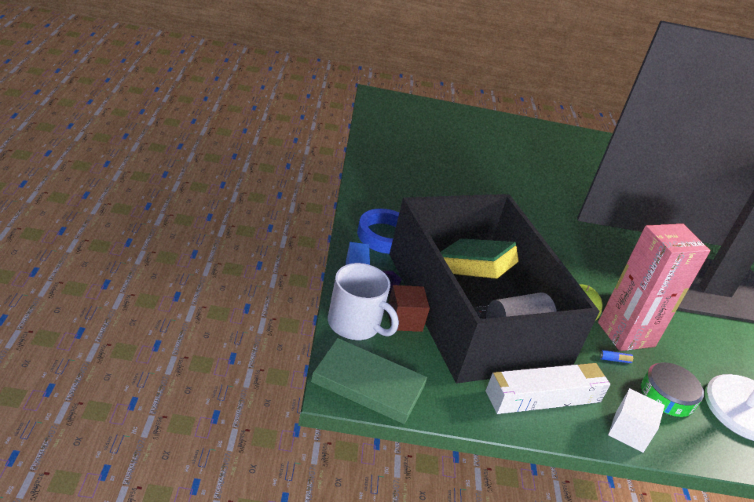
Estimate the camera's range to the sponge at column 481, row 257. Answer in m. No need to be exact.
1.18m.

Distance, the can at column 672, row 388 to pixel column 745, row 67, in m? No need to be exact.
0.50m.

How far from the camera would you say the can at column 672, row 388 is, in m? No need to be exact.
1.11m.

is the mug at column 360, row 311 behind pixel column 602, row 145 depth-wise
No.

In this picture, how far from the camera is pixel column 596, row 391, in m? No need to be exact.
1.09m.

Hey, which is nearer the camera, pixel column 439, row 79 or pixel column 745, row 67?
Pixel column 745, row 67.

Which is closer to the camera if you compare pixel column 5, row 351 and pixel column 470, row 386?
Pixel column 470, row 386.

